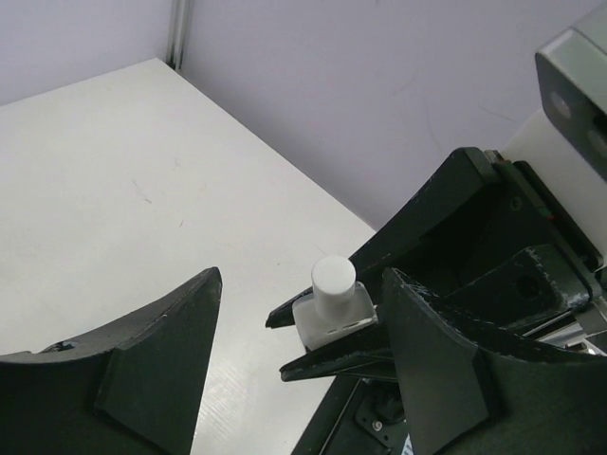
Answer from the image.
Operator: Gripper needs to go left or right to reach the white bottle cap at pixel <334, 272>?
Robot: right
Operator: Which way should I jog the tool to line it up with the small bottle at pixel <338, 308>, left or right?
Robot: right
